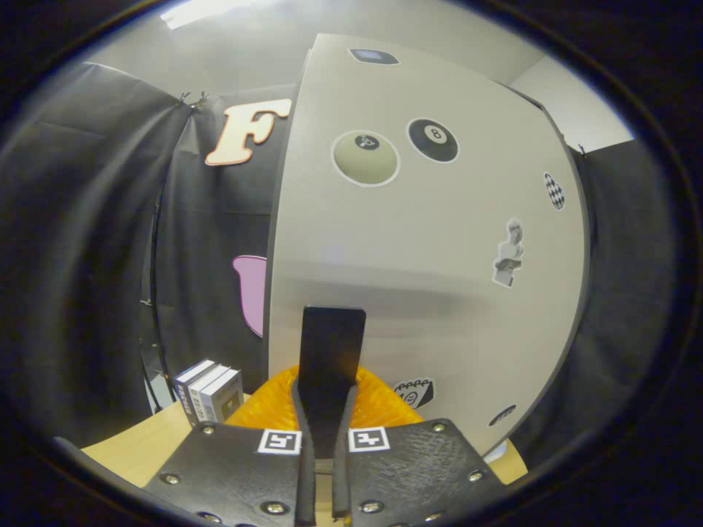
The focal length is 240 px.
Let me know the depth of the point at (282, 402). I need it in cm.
8.8
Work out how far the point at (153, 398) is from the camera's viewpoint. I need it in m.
0.541
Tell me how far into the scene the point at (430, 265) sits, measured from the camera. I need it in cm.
15.9
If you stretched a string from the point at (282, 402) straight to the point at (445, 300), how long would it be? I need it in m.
0.130
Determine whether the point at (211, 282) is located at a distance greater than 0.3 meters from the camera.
yes
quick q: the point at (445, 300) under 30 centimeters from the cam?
yes
